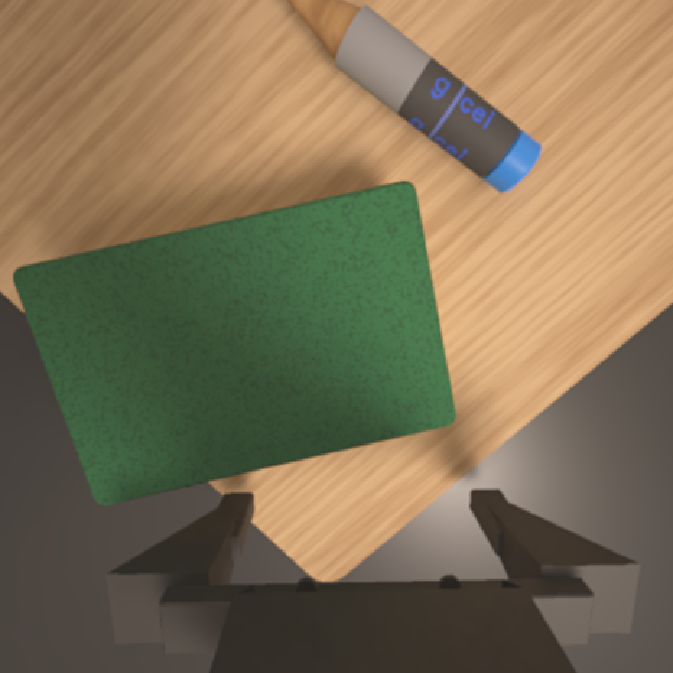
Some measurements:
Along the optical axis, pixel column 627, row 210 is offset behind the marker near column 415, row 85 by 2.6 cm.
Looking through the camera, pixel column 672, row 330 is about 14.9 cm away.
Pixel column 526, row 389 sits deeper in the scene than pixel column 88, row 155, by 2.1 cm.
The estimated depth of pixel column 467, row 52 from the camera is 12.9 cm.
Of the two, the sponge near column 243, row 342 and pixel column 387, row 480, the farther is pixel column 387, row 480.
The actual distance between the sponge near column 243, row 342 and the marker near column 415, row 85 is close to 9.0 cm.
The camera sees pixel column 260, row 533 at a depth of 15.6 cm.
